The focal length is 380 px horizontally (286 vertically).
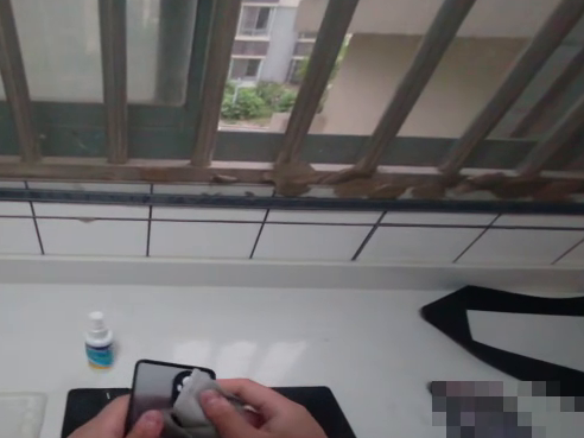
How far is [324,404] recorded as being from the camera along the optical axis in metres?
0.392

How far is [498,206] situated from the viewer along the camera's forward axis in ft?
2.057

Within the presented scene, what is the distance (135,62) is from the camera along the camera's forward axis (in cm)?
53.9

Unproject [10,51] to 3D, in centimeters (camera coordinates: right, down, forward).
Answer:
(-26.1, -21.6, 35.5)

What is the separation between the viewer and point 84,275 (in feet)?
1.550

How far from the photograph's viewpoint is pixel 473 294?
2.140 feet

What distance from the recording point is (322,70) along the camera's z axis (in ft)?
1.536

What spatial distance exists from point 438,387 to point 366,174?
334 millimetres

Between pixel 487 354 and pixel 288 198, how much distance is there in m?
0.353

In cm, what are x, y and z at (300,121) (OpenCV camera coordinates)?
(0.0, -13.4, 48.9)

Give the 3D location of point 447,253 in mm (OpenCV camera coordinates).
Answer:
(216, 78, 691)

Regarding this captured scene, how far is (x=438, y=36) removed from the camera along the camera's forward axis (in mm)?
488

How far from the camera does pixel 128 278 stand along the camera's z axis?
1.610ft

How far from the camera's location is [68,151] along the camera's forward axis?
1.679 feet

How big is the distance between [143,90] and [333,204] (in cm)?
32.3
